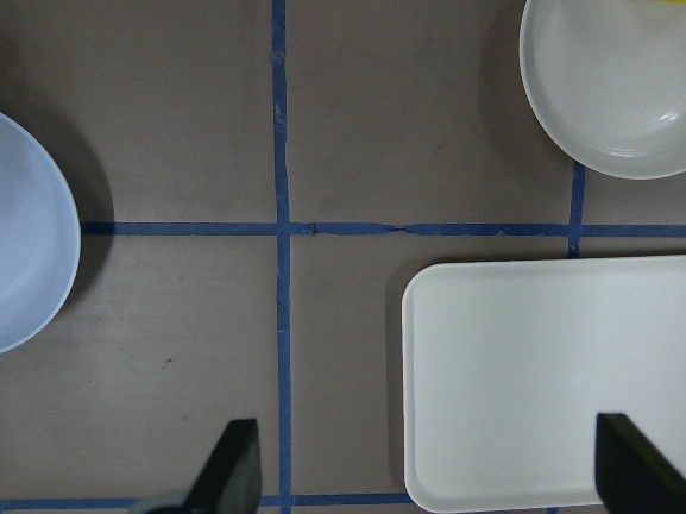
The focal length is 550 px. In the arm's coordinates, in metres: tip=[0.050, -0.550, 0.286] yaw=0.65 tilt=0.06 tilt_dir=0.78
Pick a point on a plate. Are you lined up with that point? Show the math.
Plate: pixel (643, 85)
Where the gripper would land: (378, 263)
Error right in the image ≈ 0.212 m
Error up in the image ≈ 0.137 m
Image right, in the arm's axes = (cos(yaw), sin(yaw)) = (cos(0.65), sin(0.65)) = (0.796, 0.605)
Image up, in the arm's axes = (-sin(yaw), cos(yaw)) = (-0.605, 0.796)
Move = error right · image right + error up · image up = 0.212 · (0.796, 0.605) + 0.137 · (-0.605, 0.796) = (0.086, 0.237) m
New position = tip + move = (0.050, -0.550) + (0.086, 0.237) = (0.136, -0.313) m
Length of the move = √(0.086² + 0.237²) = 0.252 m
Lined up (within 0.02 m)? 0.252 ≥ 0.02, so no
